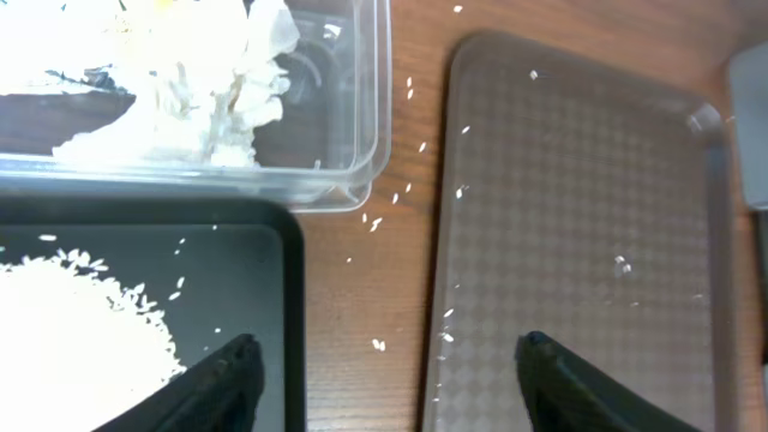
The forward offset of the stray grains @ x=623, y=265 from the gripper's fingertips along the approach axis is 8in.
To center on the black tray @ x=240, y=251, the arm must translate left.
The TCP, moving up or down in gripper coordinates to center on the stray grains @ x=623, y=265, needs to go 4in down.
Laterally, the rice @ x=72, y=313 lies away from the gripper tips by 7in to the left.
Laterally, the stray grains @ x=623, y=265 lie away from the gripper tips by 8in to the right.
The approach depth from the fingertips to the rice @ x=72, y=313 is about 4in.
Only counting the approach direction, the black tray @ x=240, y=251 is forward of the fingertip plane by 5in.
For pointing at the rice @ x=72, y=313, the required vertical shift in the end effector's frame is down.
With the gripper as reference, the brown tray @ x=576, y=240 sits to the right.
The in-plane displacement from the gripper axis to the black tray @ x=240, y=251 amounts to 4in to the left and 2in down.
